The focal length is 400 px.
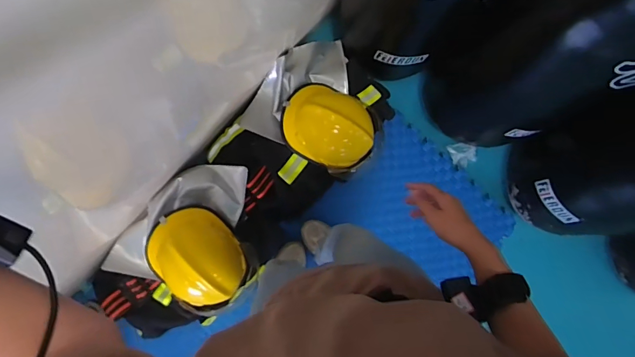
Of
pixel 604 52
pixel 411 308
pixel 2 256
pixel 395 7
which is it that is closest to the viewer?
pixel 2 256

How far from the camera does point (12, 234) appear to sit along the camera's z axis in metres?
0.324

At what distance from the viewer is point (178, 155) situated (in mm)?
1208

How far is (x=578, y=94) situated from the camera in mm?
1071

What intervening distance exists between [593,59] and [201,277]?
1.095 metres

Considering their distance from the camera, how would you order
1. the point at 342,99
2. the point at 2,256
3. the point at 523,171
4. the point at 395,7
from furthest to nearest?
the point at 523,171
the point at 342,99
the point at 395,7
the point at 2,256

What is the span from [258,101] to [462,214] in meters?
0.898

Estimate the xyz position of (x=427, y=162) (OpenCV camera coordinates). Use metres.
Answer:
(0.398, -0.059, 1.461)

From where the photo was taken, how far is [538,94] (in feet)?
3.879

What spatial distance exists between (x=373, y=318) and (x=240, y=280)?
882 millimetres

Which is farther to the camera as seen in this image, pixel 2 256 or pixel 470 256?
pixel 470 256

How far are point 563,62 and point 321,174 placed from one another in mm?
742

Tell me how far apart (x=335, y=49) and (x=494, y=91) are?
540mm

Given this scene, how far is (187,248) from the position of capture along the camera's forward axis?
3.541ft

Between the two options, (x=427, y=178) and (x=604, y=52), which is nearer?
(x=604, y=52)

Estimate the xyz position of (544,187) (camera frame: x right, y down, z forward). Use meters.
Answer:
(0.727, 0.028, 1.295)

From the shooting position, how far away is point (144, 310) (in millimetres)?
1261

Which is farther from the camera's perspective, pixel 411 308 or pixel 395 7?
pixel 395 7

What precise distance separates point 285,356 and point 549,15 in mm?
971

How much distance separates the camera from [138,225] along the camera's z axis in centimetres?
121.8

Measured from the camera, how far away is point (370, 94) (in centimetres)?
134.5

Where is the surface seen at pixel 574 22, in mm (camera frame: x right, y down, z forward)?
(556, -336, 873)

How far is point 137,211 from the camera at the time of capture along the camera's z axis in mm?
1212
